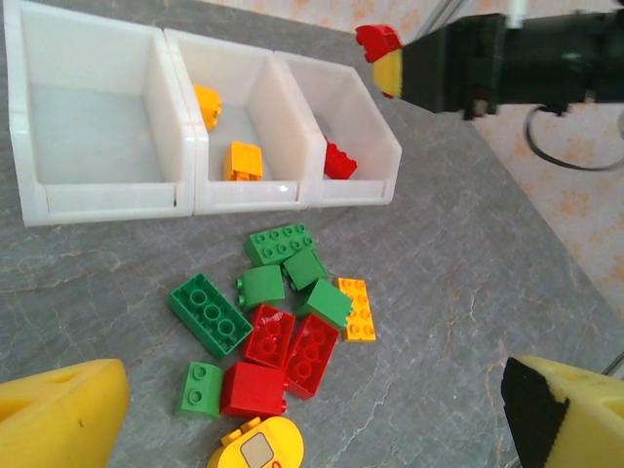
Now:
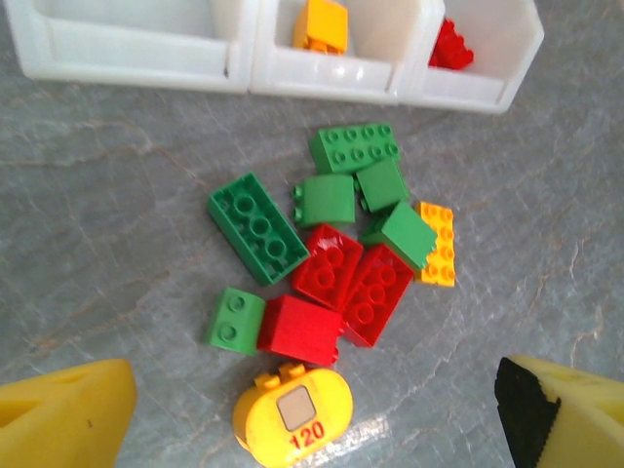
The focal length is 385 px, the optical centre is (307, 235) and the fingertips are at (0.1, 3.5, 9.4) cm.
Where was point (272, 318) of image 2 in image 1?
[229, 382]
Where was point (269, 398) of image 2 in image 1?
[234, 445]
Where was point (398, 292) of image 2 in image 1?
[328, 349]
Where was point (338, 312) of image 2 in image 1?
[282, 370]
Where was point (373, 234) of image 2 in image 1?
[302, 307]
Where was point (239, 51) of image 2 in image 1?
[183, 187]
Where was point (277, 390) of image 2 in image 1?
[240, 438]
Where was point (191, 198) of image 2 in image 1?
[155, 299]
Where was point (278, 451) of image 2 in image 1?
out of view
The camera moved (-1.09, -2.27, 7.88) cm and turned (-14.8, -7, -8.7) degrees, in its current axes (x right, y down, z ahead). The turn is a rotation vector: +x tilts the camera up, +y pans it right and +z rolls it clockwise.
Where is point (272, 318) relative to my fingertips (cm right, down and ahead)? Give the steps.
In image 1: (229, 382)
Lens distortion: small
With the camera's turn undone = (229, 382) rotated by (14.8, 7, 8.7) degrees = (268, 266)
Disparity in y = 266 - 318 = -52 px
Pixels from centre = 266 - 235 = 31 px
Depth = (focal length · move down - pixels from centre · move ahead) / disparity = (385 · (-2.27) - 31 · 7.88) / (-52) = (-873.95 - 244.28) / (-52) = -1118.23 / (-52) = 21.5 cm
Right of the camera = (x - centre x) · depth / focal length = (272 - 307) · 21.5 / 385 = -2.0 cm
Down from the camera = (y - centre y) · depth / focal length = (318 - 235) · 21.5 / 385 = 4.6 cm
Offset = (right, down, depth) - fingertips = (-2.0, 4.6, 21.5) - (0.1, 3.5, 9.4) = (-2.1, 1.1, 12.1) cm
Would closing now pinch that exact spot? no
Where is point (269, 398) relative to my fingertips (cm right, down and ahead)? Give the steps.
In image 1: (234, 445)
Lens distortion: small
With the camera's turn undone = (234, 445) rotated by (14.8, 7, 8.7) degrees = (266, 319)
Disparity in y = 319 - 398 = -79 px
Pixels from centre = 319 - 235 = 84 px
Depth = (focal length · move down - pixels from centre · move ahead) / disparity = (385 · (-2.27) - 84 · 7.88) / (-79) = (-873.95 - 661.92) / (-79) = -1535.87 / (-79) = 19.4 cm
Right of the camera = (x - centre x) · depth / focal length = (269 - 307) · 19.4 / 385 = -1.9 cm
Down from the camera = (y - centre y) · depth / focal length = (398 - 235) · 19.4 / 385 = 8.2 cm
Offset = (right, down, depth) - fingertips = (-1.9, 8.2, 19.4) - (0.1, 3.5, 9.4) = (-2.0, 4.7, 10.0) cm
Would closing now pinch that exact spot? no
